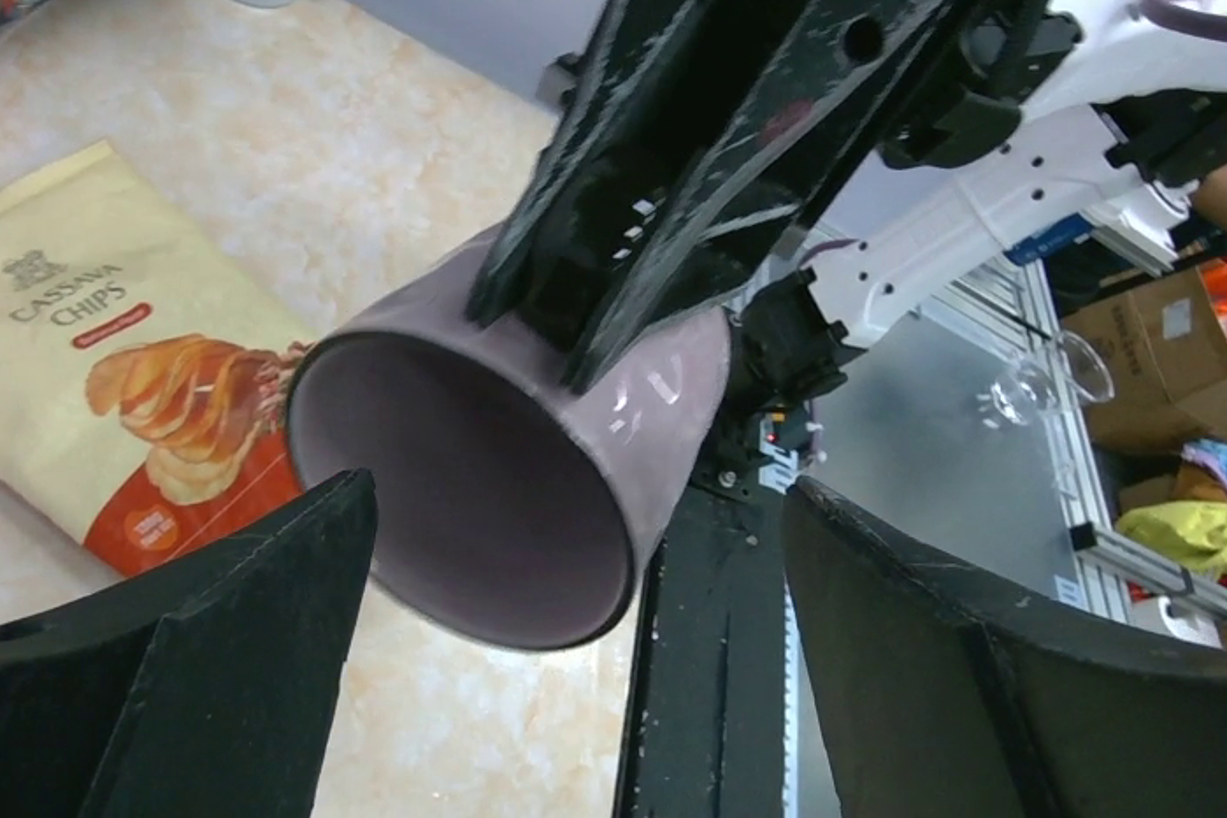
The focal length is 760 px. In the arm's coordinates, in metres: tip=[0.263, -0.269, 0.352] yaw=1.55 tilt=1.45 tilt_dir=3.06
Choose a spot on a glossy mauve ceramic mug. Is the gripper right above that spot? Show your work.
Glossy mauve ceramic mug: at (539, 546)
Going straight down, the gripper lands at: (570, 495)
Offset right in the picture ≈ 0.010 m, after correcting for the viewing angle (in raw pixels, the point is left of the landing spot)
Offset up in the picture ≈ 0.005 m, after correcting for the viewing angle (in raw pixels, the point is below the landing spot)
Picture right, in the arm's axes = (cos(yaw), sin(yaw)) = (cos(1.55), sin(1.55)) = (0.021, 1.000)
Picture up, in the arm's axes = (-sin(yaw), cos(yaw)) = (-1.000, 0.021)
Move = offset right * picture right + offset up * picture up = 0.010 * (0.021, 1.000) + 0.005 * (-1.000, 0.021) = (-0.005, 0.010) m
Target = tip + move = (0.263, -0.269) + (-0.005, 0.010) = (0.258, -0.259) m
Length of the move = sqrt((-0.005)^2 + 0.010^2) = 0.011 m
Lined up (within 0.02 m)? 0.011 < 0.02, so yes
